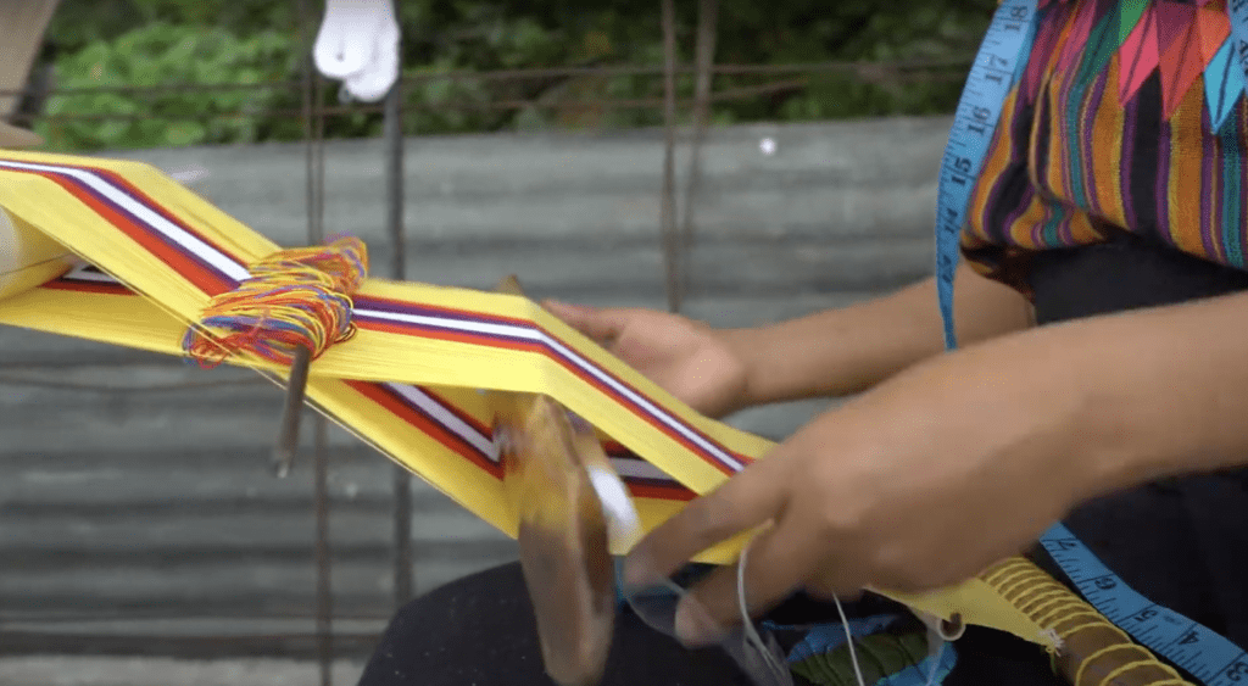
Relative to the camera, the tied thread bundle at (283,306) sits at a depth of 0.718 m.
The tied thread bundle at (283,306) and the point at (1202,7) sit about 0.465 m from each other.
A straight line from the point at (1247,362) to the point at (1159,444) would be 0.051 m long.
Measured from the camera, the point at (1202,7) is 0.789 m away.
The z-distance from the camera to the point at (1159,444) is 0.687 m.
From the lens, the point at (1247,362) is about 0.687 m away.
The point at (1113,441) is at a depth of 0.685 m.
